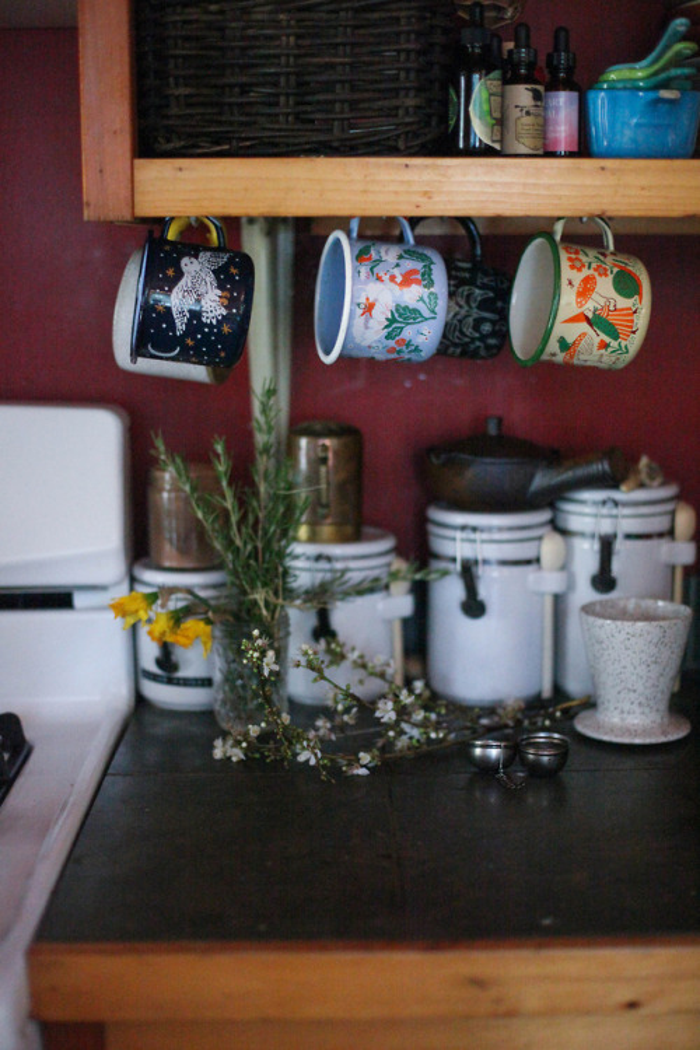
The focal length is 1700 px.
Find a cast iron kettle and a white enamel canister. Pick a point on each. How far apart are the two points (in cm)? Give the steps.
Cast iron kettle: at (513, 472), depth ~ 133.2 cm
White enamel canister: at (611, 562), depth ~ 134.7 cm
Gap in the image plane ~ 10.6 cm
Depth gap = 134.7 - 133.2 = 1.5 cm
Distance = sqrt(gap in the image plane**2 + depth gap**2) = sqrt(10.6**2 + 1.5**2) = 10.7 cm
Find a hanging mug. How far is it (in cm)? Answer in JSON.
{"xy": [184, 305], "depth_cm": 118.5}
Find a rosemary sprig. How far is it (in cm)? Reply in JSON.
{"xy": [249, 517], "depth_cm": 127.1}
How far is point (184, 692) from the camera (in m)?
1.333
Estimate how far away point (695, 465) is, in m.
1.449
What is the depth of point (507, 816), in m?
1.151
